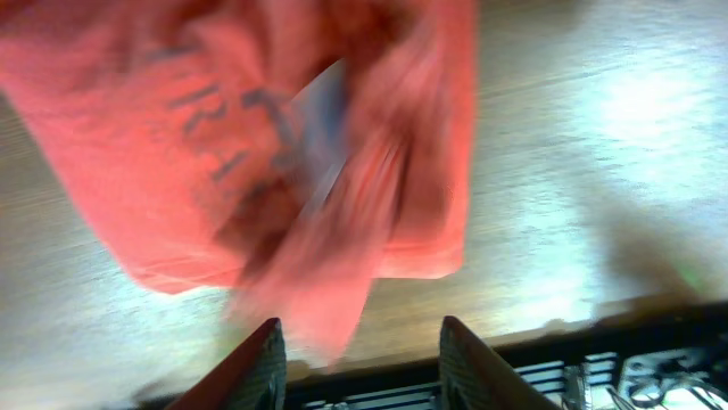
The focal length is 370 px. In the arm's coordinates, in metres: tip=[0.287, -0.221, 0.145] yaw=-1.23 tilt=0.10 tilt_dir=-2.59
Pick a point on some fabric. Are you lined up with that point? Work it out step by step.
Fabric: pixel (152, 85)
Where the gripper would land: (359, 127)
Offset right in the image ~ -0.114 m
Offset up in the image ~ 0.028 m
Image right, in the arm's axes = (cos(yaw), sin(yaw)) = (cos(-1.23), sin(-1.23)) = (0.334, -0.942)
Image up, in the arm's axes = (-sin(yaw), cos(yaw)) = (0.942, 0.334)
Move = offset right * image right + offset up * image up = -0.114 * (0.334, -0.942) + 0.028 * (0.942, 0.334) = (-0.012, 0.117) m
New position = tip + move = (0.287, -0.221) + (-0.012, 0.117) = (0.275, -0.104) m
Distance to move = sqrt((-0.012)**2 + 0.117**2) = 0.118 m
Lined up (within 0.02 m)? 0.118 >= 0.02, so no
